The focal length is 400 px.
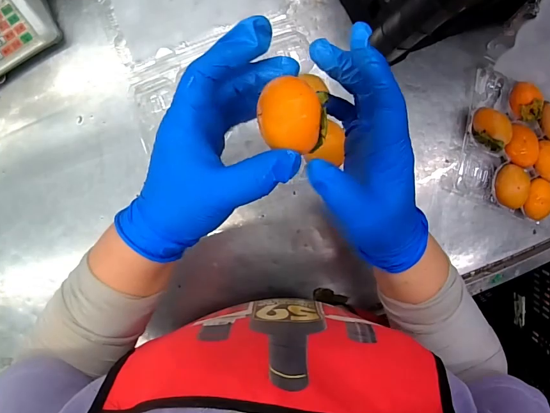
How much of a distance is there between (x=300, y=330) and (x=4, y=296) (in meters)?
0.45

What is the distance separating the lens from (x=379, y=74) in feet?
0.71

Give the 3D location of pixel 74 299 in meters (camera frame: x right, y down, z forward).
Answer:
(-0.153, 0.072, 0.270)

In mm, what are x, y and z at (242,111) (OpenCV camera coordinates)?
(-21, -68, 276)

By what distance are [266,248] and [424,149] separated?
232 mm

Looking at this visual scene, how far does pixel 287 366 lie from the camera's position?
0.754 feet

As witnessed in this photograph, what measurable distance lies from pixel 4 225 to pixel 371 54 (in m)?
0.50

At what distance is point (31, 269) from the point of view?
0.46 m

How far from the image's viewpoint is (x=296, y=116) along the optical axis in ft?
0.76

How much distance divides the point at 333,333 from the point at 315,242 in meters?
0.21

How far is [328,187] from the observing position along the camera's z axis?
9.76 inches

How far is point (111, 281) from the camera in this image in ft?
0.86

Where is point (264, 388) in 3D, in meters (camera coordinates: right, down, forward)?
(-0.002, 0.104, 0.212)

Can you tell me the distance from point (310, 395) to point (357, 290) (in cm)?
28.3

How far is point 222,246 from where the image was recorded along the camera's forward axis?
0.47 metres

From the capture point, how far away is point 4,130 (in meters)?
0.44

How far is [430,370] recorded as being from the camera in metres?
0.24
